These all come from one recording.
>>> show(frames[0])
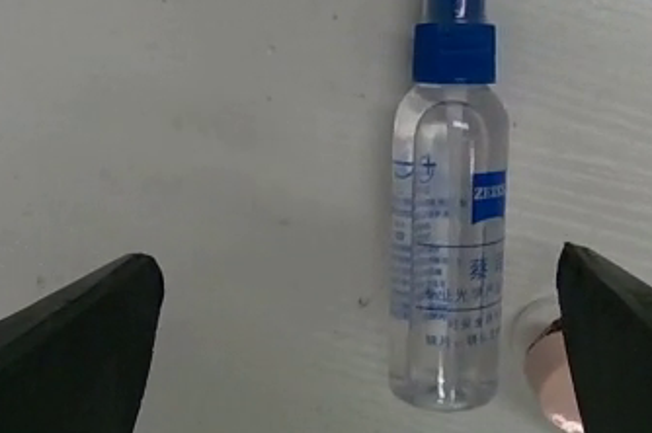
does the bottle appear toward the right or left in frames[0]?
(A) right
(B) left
A
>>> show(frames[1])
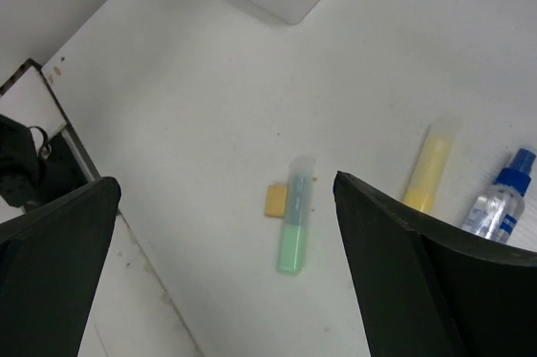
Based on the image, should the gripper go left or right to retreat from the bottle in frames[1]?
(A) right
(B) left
B
